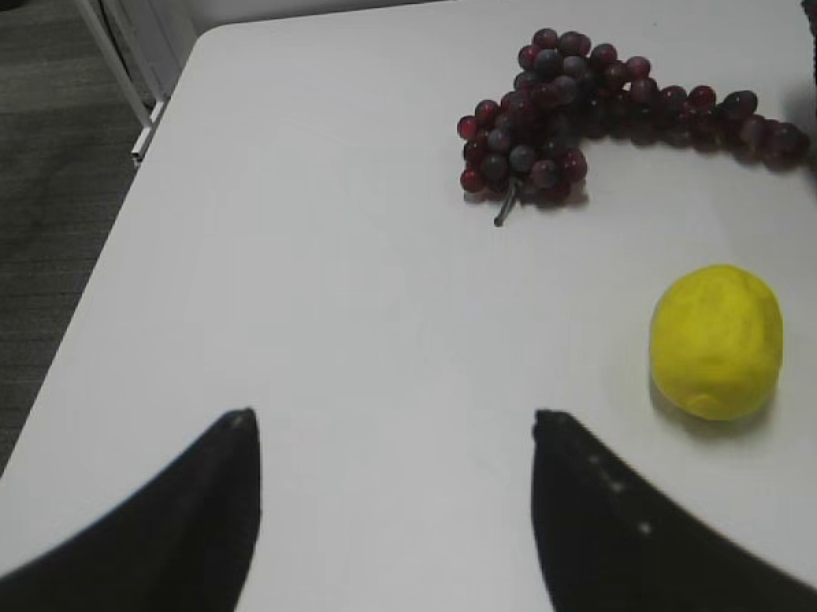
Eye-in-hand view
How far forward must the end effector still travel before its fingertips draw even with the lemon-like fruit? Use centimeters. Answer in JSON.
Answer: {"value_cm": 18.1}
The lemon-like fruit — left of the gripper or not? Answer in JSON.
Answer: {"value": false}
